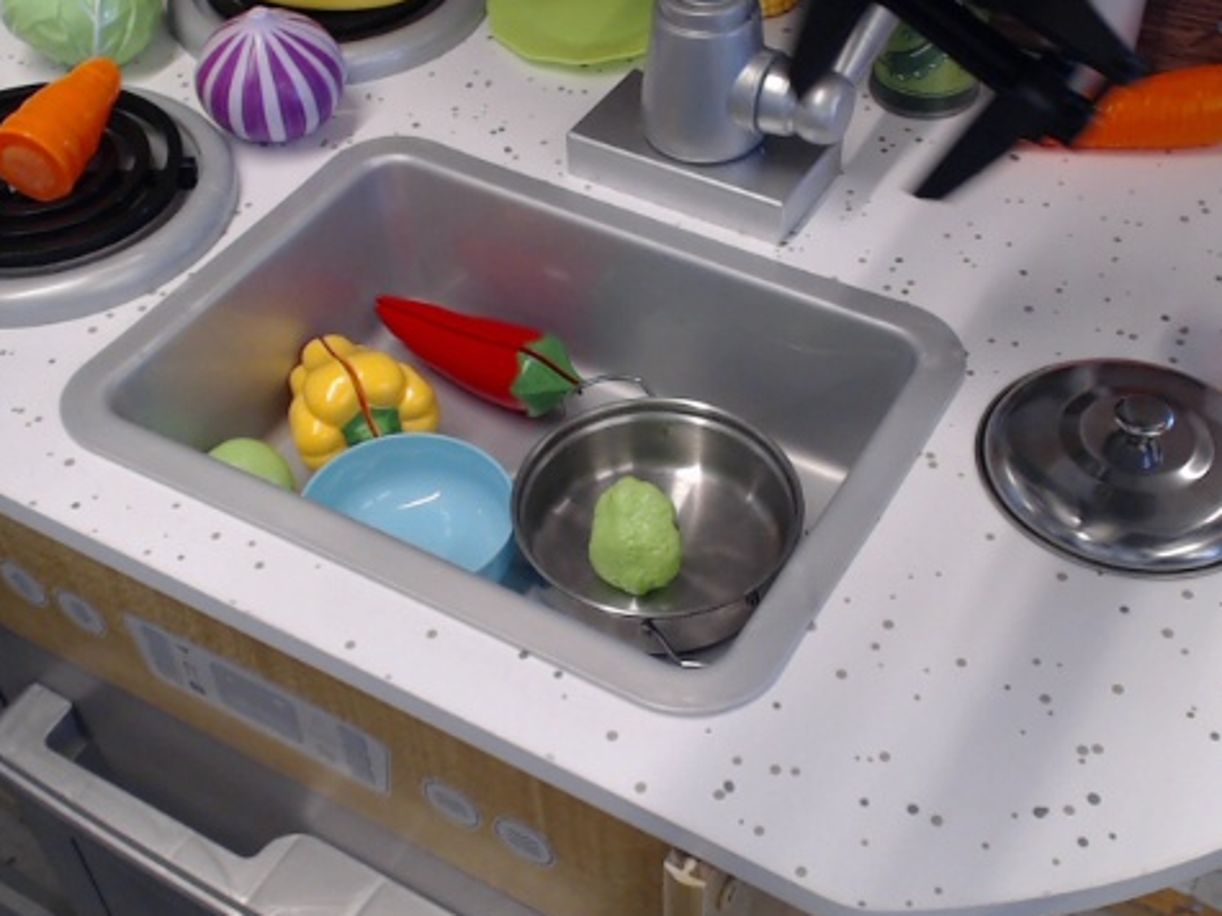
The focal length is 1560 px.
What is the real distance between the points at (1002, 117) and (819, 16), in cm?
5.9
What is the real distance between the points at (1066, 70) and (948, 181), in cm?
4.6
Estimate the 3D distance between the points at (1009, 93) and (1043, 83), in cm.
1.0
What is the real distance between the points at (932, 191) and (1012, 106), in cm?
3.9
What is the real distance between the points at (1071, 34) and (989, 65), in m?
0.025
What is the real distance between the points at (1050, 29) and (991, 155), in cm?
3.9
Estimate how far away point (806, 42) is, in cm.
44.8
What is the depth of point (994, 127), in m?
0.434
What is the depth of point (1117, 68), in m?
0.419
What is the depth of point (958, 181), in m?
0.451
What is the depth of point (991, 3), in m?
0.415
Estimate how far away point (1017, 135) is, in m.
0.432
